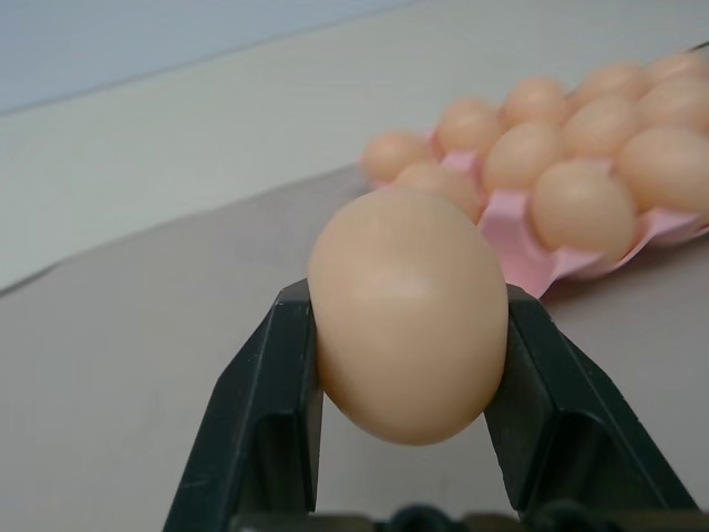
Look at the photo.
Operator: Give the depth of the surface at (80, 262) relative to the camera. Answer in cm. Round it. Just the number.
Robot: 27
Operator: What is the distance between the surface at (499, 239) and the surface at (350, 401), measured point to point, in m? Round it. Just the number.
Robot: 0.14
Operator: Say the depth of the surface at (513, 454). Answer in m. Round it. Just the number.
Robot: 0.07
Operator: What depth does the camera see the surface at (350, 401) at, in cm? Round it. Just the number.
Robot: 7
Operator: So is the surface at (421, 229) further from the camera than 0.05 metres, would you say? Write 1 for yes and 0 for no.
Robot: 1
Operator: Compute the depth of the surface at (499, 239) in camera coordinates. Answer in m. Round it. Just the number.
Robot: 0.20
